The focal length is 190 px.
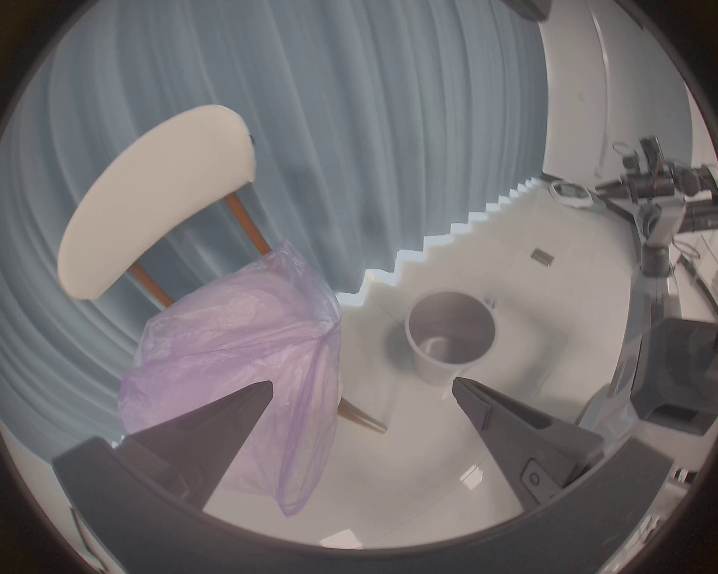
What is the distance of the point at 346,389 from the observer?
627 mm

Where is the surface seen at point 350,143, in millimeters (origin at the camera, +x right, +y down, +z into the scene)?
(-23, -461, 535)

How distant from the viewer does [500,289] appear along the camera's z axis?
725mm

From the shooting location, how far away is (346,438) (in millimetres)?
506

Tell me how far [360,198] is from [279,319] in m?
0.563

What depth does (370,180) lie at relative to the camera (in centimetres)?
61.2

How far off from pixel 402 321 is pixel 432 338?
0.497 feet

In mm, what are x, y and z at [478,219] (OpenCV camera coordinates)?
(796, -452, 1117)

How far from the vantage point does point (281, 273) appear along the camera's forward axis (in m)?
0.354

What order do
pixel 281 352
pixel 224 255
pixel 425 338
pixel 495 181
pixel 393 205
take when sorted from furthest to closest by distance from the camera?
pixel 495 181
pixel 393 205
pixel 425 338
pixel 224 255
pixel 281 352

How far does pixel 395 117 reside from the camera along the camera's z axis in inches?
21.48

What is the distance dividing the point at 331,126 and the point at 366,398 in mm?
879

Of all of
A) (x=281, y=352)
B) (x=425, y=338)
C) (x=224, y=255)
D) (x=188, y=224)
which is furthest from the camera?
(x=425, y=338)

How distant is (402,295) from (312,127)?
2.324ft

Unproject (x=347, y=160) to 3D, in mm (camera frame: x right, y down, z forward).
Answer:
(-34, -428, 582)

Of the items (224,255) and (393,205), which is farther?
(393,205)

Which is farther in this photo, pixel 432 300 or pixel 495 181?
pixel 495 181

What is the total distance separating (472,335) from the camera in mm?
508

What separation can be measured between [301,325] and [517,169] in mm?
1760

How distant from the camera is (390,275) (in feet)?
3.143

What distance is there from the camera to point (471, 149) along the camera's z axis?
0.743 m

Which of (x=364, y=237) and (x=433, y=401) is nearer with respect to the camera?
(x=433, y=401)

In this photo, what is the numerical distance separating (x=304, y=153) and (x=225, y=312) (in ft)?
1.430
